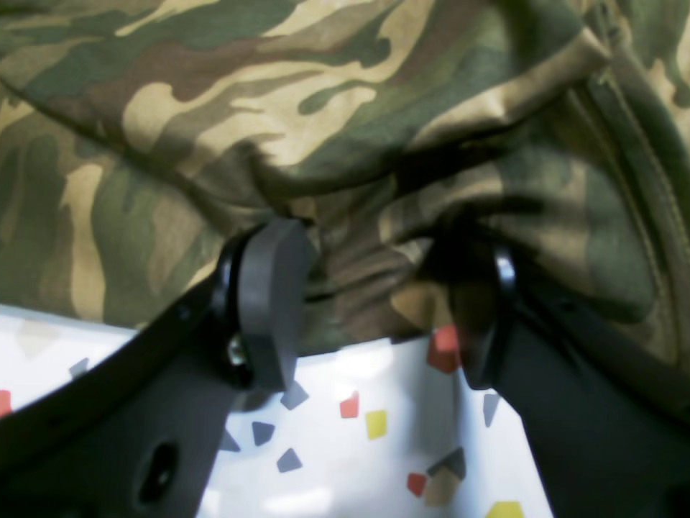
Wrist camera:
Relative to pixel (566, 398), pixel (19, 237) is further back by 1.9 inches.
Pixel (90, 91) is at a depth of 4.2 inches.
Relative to the camera, pixel (25, 240) sits at a depth of 4.5 inches.
From where the picture was taken, pixel (577, 452) is about 2.5 inches away.
Pixel (152, 441) sits 2.6 inches from the camera.
Pixel (566, 398) and pixel (90, 91) sit about 5.2 inches from each other.
